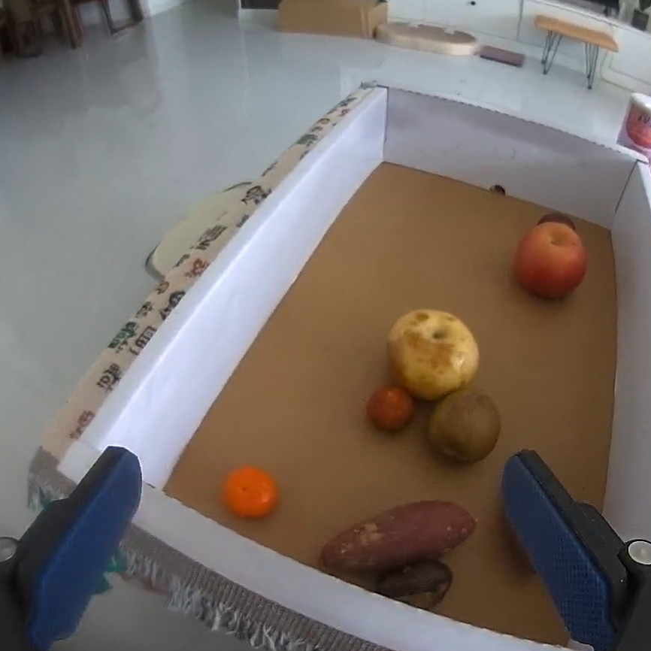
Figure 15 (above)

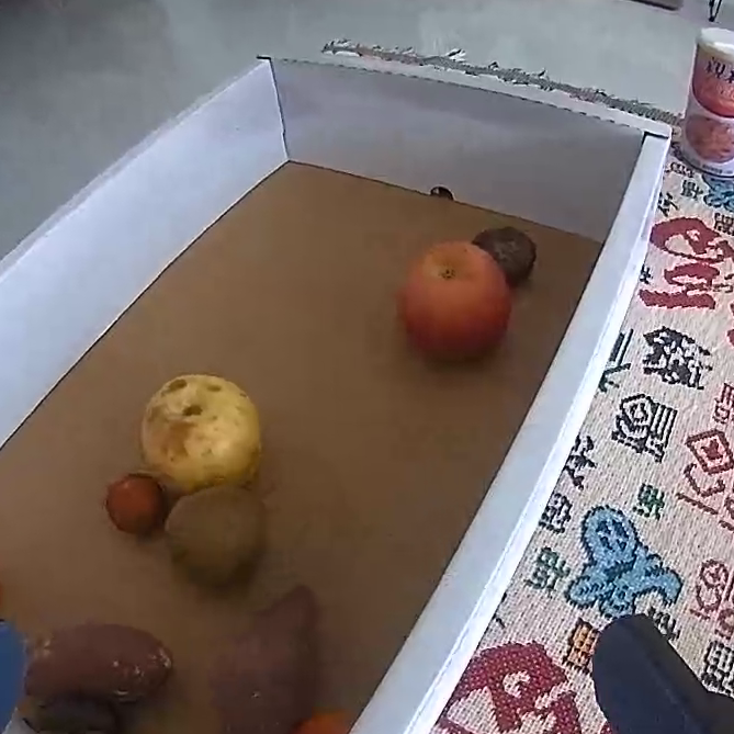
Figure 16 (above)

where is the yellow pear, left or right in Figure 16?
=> Left.
